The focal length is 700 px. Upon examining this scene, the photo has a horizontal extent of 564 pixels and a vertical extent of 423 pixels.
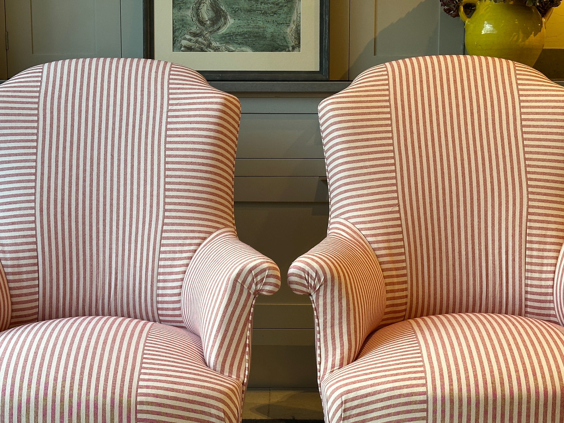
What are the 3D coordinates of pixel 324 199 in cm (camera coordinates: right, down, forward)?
(13, -4, 212)

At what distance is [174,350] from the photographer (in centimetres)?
139

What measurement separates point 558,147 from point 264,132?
824 millimetres

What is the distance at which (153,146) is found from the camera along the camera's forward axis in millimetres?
1692

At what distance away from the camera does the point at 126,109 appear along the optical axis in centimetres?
171

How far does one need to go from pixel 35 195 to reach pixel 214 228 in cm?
44

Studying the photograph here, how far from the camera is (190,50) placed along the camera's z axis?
222 centimetres

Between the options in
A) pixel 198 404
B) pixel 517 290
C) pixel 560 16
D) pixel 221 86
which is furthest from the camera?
pixel 560 16

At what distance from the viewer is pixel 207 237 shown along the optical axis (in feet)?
5.46

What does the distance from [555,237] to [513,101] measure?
35 centimetres

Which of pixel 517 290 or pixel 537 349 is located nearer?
pixel 537 349

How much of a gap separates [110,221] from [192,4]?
88 cm

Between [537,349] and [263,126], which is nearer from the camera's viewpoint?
[537,349]

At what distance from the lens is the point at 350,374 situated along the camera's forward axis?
134cm

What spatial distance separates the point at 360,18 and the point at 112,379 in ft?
4.84

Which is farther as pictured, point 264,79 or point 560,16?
point 560,16

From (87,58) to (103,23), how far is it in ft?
1.76

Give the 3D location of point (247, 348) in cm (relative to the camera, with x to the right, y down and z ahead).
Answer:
(-7, 27, 139)

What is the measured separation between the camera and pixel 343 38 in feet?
7.47

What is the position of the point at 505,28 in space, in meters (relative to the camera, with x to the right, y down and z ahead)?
(0.65, -0.53, 2.05)

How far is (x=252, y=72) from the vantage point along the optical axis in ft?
7.32

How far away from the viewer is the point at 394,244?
1673 millimetres

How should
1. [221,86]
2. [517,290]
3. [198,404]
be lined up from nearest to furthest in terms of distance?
[198,404], [517,290], [221,86]
